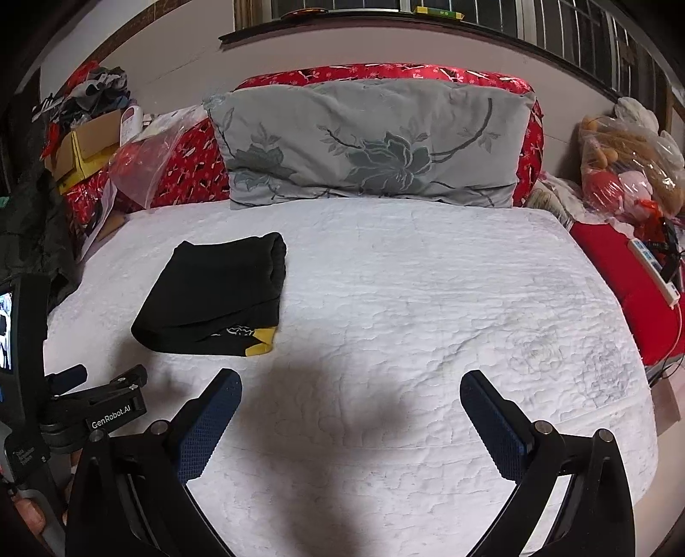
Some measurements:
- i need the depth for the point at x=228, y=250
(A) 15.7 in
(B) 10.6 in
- (B)
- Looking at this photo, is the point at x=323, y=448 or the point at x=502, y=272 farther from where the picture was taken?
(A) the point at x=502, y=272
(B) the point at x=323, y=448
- (A)
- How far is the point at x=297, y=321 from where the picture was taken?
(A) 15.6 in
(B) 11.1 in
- (B)
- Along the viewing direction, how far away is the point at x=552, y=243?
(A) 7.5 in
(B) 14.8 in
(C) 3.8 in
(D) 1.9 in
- (B)
